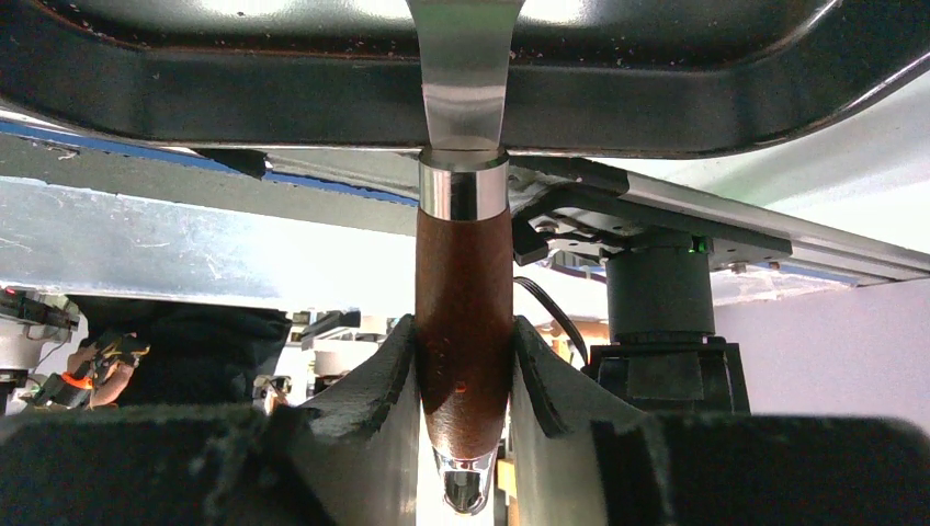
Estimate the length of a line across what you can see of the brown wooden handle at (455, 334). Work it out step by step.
Actual size ≈ 2.4 cm
Edges: (417, 334), (511, 334)
Size in the image = 511 - 417 = 94 px
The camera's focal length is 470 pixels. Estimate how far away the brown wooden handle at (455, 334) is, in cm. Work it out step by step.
Depth = focal length · actual size / size in the image = 470 · 2.4 / 94 = 12.0 cm
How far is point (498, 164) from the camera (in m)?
0.110
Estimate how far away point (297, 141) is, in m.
0.149
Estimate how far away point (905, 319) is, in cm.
43.2
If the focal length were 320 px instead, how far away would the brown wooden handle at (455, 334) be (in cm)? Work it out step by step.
Depth = focal length · actual size / size in the image = 320 · 2.4 / 94 = 8.2 cm
